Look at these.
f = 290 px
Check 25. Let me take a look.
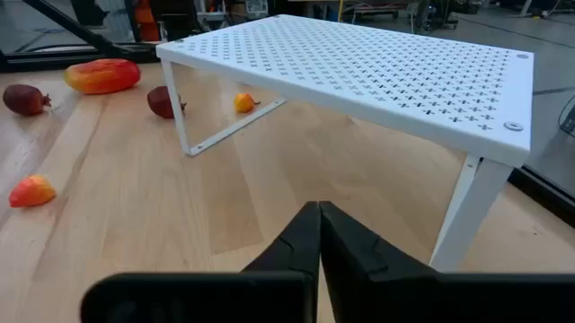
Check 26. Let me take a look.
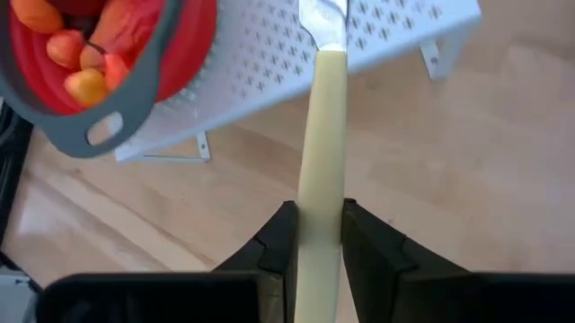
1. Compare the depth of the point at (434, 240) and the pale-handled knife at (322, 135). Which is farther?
The point at (434, 240).
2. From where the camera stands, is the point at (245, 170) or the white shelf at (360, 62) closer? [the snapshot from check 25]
The white shelf at (360, 62).
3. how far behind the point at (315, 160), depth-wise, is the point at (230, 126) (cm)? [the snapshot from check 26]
29.4 centimetres.
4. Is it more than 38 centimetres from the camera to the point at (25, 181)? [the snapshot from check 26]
Yep.
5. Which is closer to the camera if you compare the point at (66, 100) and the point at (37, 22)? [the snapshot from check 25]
The point at (66, 100).
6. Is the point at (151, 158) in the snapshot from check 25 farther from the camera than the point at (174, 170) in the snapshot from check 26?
Nope.
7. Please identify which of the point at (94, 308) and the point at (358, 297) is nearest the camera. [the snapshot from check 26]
The point at (94, 308).
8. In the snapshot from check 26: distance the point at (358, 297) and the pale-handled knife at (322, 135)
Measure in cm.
5.4 centimetres.
